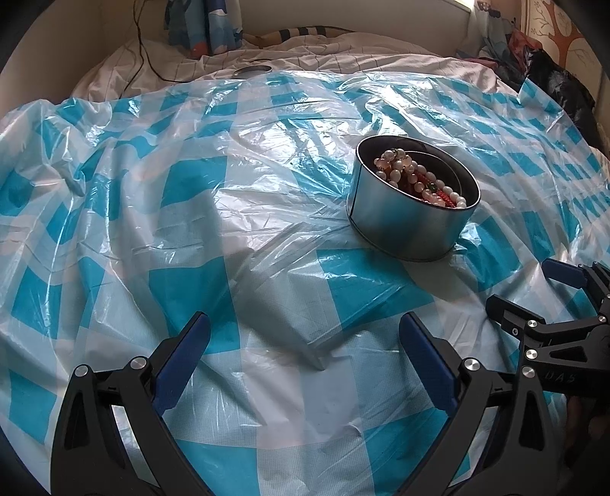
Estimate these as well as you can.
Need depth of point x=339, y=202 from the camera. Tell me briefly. 17.6 cm or so.
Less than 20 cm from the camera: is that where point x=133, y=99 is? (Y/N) N
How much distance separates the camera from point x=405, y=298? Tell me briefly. That's 12.0 cm.
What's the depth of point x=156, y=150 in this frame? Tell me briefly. It's 21.9 cm away.
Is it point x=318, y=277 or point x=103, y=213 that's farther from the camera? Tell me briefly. Point x=103, y=213 is further.
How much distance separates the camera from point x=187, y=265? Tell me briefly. Roughly 13.2 cm from the viewpoint.
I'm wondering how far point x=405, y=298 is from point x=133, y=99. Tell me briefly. approx 58.5 cm
